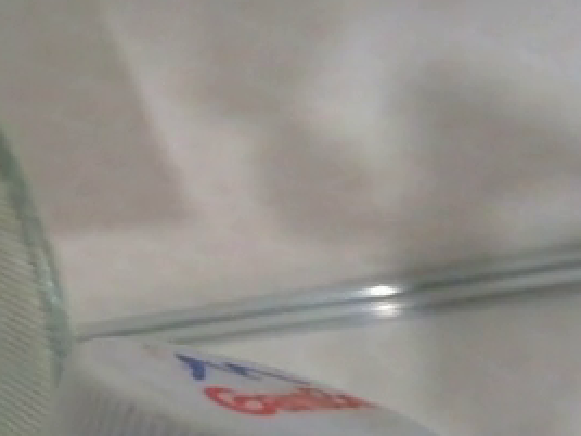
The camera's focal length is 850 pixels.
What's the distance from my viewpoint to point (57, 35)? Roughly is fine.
About 0.55m

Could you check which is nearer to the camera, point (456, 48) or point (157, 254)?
Point (456, 48)

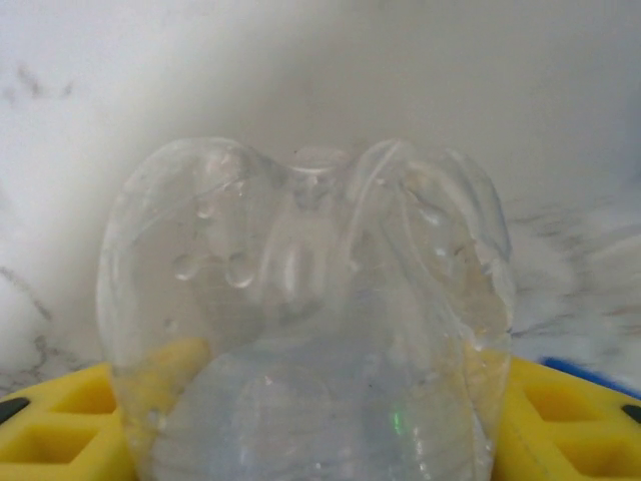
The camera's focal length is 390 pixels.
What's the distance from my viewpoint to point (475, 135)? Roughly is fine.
About 0.12m

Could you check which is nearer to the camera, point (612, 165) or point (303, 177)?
Point (303, 177)

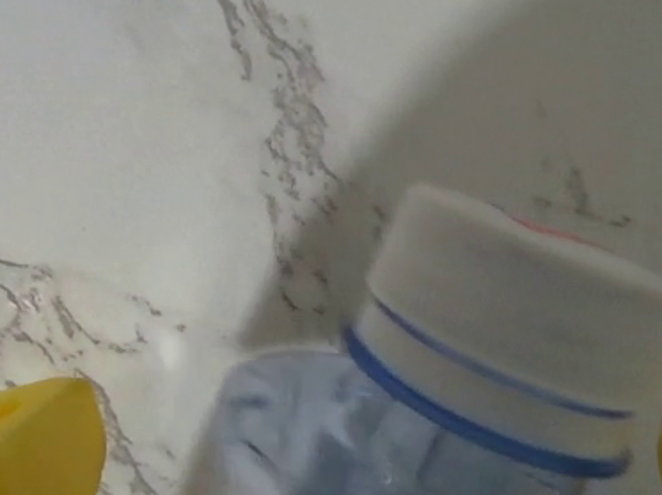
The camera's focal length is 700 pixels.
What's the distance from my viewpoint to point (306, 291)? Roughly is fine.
About 0.10m

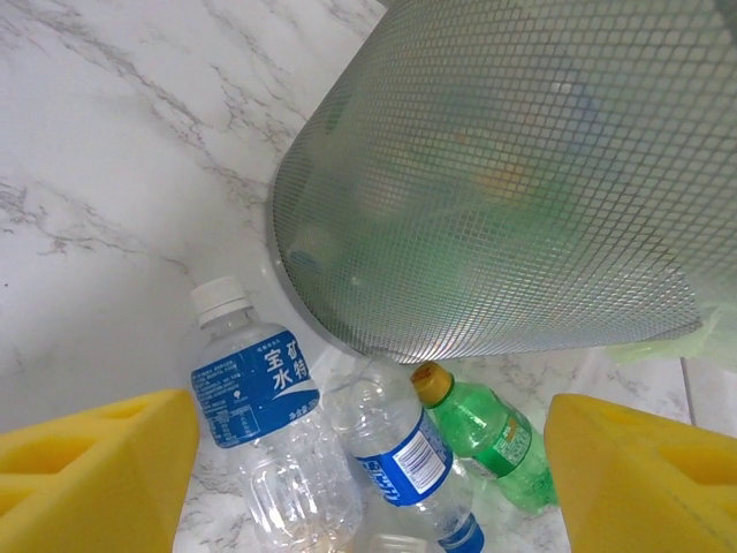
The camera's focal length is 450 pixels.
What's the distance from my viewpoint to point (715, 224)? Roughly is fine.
About 0.12m

